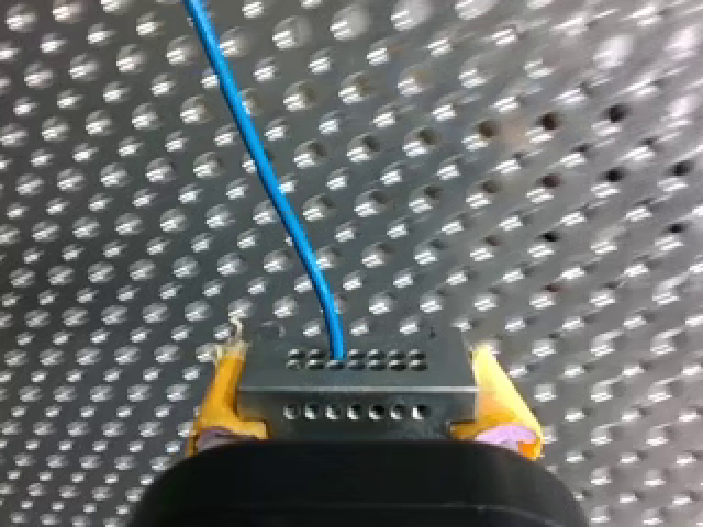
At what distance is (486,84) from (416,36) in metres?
0.03

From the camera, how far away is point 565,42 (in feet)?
0.67

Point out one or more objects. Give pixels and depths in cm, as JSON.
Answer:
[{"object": "perforated table", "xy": [589, 220], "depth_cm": 22.5}, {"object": "grey connector", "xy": [356, 398], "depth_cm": 11.1}]

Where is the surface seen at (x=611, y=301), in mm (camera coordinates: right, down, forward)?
(92, 14, 235)

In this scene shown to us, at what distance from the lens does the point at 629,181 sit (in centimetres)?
21.7

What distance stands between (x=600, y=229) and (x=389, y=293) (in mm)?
78

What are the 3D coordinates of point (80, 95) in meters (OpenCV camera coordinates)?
(-0.101, -0.062, 0.248)

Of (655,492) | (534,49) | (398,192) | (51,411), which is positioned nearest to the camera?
(534,49)

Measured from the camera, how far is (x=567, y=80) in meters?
0.21

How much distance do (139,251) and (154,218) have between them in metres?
0.02

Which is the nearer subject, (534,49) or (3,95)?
(534,49)

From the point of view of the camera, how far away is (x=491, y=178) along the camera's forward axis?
0.744 ft

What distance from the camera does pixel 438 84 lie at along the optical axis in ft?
0.71

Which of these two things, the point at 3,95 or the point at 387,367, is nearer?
the point at 387,367

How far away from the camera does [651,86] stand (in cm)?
20.5

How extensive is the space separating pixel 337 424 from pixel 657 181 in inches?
6.06

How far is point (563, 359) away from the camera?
0.25 m

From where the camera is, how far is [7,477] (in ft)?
1.14
